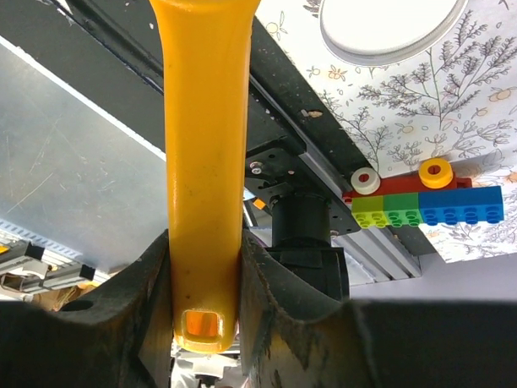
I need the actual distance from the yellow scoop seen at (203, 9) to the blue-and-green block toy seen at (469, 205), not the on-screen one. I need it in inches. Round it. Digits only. 13
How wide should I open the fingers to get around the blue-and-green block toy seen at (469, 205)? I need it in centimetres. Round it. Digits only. 3
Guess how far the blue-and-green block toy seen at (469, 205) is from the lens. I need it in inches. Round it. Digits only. 13
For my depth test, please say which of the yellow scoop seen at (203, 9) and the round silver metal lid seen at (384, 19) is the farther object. round silver metal lid
